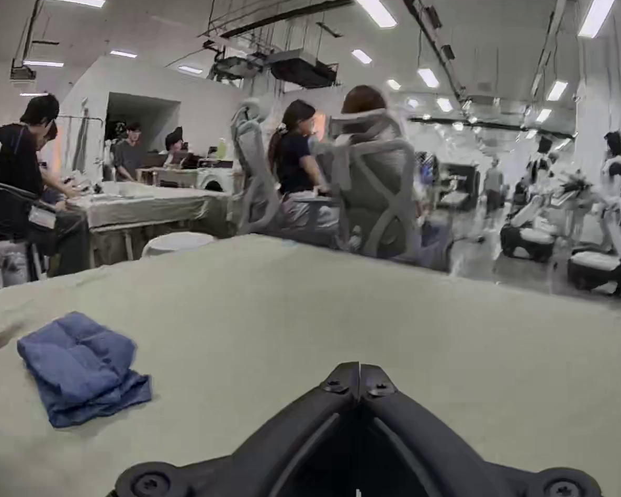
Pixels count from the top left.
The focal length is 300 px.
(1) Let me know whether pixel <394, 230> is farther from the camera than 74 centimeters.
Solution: Yes
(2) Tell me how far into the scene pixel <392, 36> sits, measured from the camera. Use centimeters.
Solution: Depth: 539.8 centimeters.
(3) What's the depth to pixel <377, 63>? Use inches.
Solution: Estimated at 253.1 inches.
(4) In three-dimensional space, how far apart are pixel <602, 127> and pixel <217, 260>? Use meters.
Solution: Roughly 6.023 meters.
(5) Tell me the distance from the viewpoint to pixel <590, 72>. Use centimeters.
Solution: Roughly 298.6 centimeters.
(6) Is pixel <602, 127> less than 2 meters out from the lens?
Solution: No
